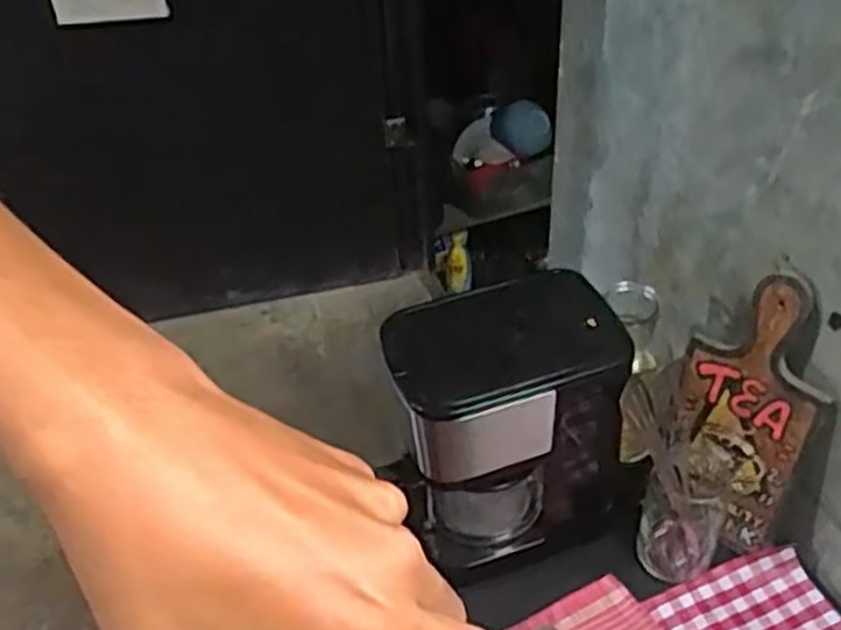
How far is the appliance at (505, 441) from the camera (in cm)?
82.1
